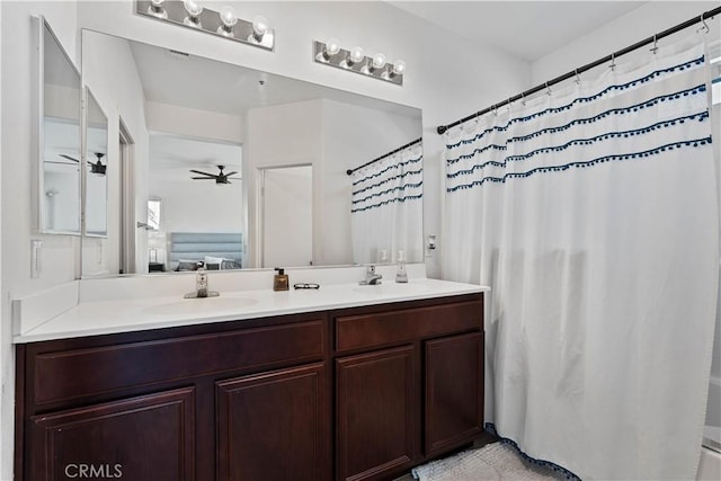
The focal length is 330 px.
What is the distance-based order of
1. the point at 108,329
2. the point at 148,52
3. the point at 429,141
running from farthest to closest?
the point at 429,141, the point at 148,52, the point at 108,329

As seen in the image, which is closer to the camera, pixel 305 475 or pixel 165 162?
pixel 305 475

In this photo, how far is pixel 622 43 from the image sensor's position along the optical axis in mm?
2238

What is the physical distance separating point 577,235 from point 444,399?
41.0 inches

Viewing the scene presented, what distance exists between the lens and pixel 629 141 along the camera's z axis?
1.39 meters

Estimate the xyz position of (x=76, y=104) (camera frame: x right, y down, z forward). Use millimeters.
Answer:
(-1146, -549, 1329)

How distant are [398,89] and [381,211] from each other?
839 millimetres

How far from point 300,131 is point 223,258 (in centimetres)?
83

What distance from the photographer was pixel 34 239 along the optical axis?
1025mm

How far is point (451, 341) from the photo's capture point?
171 cm

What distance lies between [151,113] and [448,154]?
5.90 feet

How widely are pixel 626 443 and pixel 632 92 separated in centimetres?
148

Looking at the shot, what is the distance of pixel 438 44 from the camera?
2.40m

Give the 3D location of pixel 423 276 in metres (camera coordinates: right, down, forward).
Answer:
(0.44, 0.25, 2.31)

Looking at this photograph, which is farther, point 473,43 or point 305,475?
point 473,43

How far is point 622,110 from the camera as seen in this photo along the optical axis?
1.42m

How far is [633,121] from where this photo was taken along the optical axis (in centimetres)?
138

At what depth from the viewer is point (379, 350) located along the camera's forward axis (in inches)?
59.1

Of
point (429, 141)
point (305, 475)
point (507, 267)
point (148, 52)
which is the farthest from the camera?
point (429, 141)

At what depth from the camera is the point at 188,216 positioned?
1.65 metres

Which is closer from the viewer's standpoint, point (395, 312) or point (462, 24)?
point (395, 312)

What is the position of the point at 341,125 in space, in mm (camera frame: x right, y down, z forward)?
(-116, -715, 2051)

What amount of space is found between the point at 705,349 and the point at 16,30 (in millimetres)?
2451
